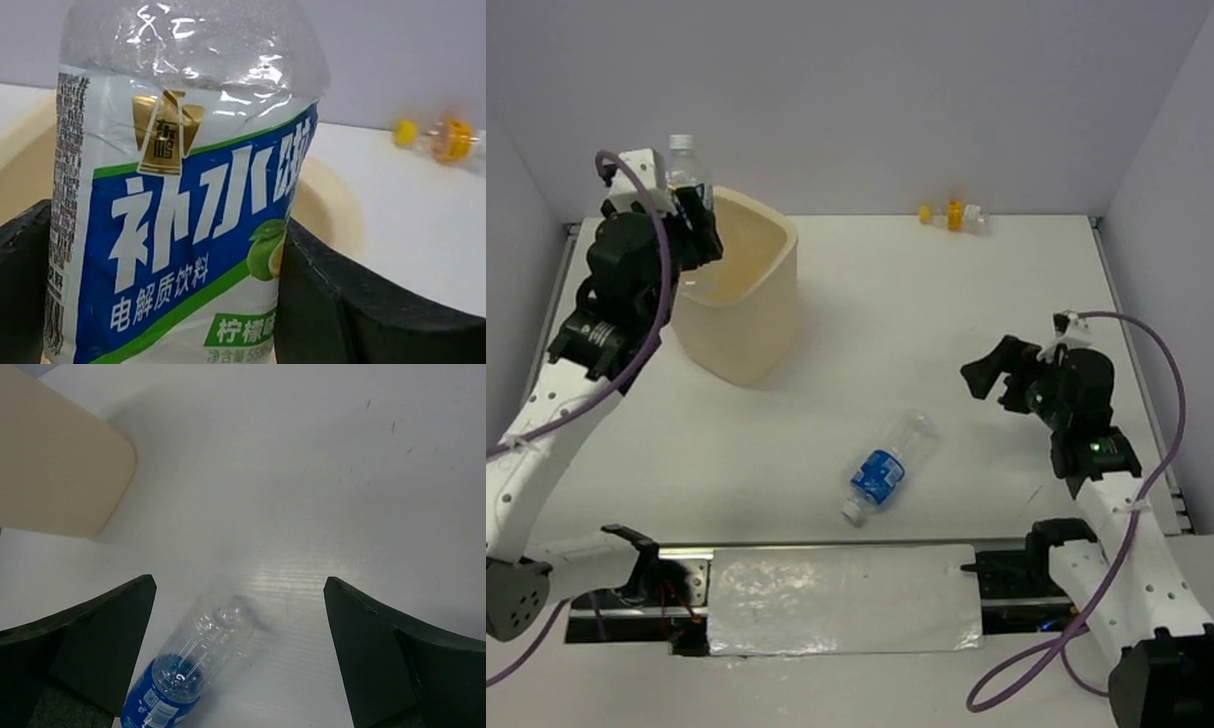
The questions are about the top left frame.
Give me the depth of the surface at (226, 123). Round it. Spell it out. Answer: ten centimetres
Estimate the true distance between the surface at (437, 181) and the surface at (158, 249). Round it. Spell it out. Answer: sixty-seven centimetres
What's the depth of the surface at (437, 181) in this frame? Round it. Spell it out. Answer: seventy-one centimetres
